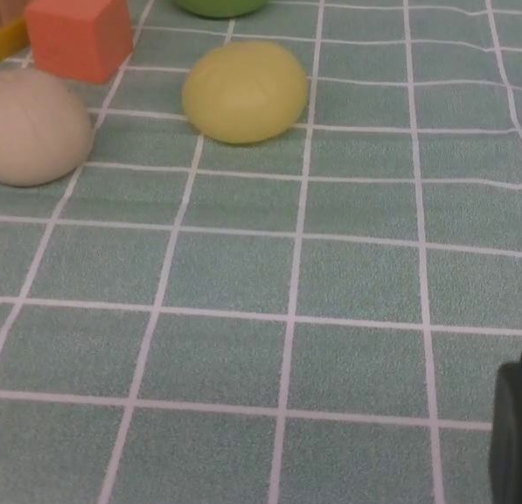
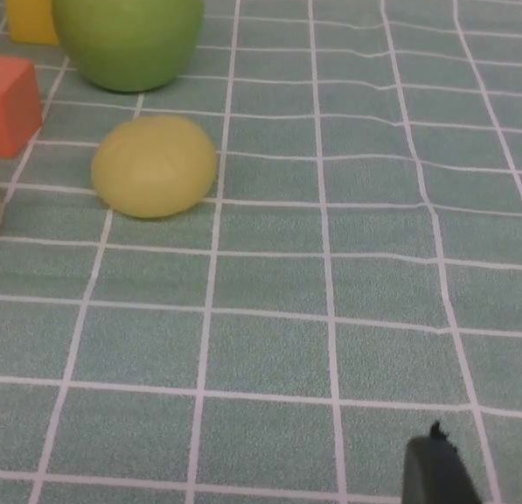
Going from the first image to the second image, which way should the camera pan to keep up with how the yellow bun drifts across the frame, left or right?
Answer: left
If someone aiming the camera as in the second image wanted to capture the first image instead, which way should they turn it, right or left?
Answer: left
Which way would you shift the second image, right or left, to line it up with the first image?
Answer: right
